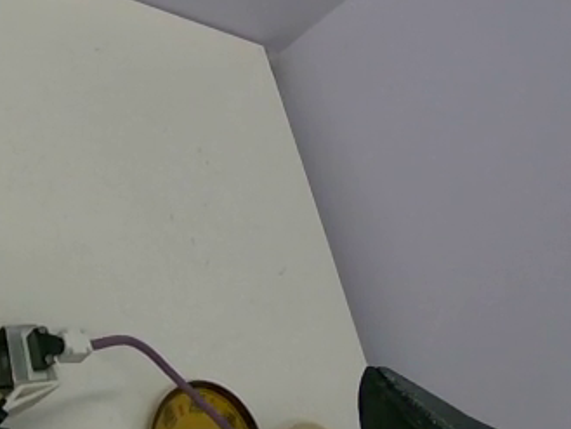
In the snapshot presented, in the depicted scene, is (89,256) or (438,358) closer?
(89,256)

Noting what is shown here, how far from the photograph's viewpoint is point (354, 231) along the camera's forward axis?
3.302ft

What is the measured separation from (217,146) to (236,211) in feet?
0.29

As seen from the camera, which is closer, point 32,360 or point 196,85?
point 32,360

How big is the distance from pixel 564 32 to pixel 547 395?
42.2 cm

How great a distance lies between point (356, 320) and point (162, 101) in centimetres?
41.8

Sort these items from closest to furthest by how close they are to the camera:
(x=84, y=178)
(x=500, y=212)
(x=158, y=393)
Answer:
(x=158, y=393), (x=84, y=178), (x=500, y=212)

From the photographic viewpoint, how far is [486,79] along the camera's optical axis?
2.972 feet

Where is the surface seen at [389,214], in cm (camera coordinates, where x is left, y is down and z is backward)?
(-14.1, 0.2, -97.5)

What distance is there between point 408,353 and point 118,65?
0.53 m

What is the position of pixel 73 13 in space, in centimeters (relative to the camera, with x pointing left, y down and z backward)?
(24.0, -22.7, -77.3)

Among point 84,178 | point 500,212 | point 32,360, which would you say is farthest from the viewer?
point 500,212

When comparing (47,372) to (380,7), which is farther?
(380,7)

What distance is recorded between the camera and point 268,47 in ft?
3.56

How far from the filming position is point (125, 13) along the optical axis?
845mm

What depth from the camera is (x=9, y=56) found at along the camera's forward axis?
26.46 inches

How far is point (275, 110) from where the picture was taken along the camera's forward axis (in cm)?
101.4

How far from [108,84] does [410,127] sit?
41.7 cm

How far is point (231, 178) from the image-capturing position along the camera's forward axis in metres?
0.87

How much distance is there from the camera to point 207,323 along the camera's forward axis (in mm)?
725

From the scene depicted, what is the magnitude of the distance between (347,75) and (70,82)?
17.58 inches

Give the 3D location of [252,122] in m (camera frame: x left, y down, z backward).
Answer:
(0.048, -0.125, -0.957)

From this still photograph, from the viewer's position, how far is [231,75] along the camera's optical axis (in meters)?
0.97
